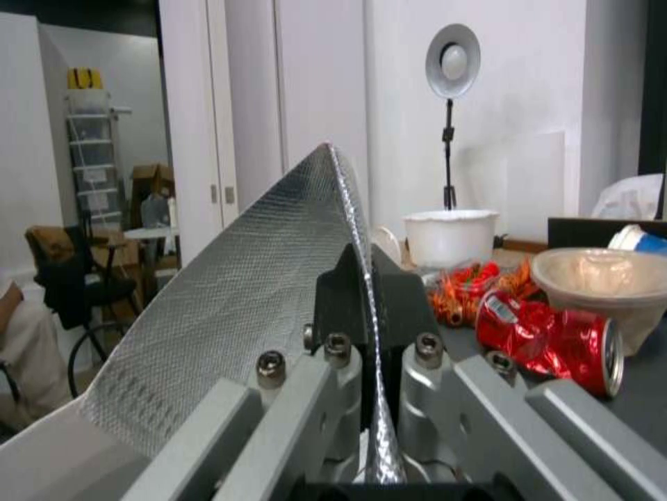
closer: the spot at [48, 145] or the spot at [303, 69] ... the spot at [303, 69]
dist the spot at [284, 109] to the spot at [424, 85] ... 52 cm
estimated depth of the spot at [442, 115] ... 119 cm
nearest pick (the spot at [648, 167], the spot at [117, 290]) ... the spot at [648, 167]
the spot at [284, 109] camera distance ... 119 cm
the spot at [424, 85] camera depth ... 126 cm
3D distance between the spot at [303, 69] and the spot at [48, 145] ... 287 cm
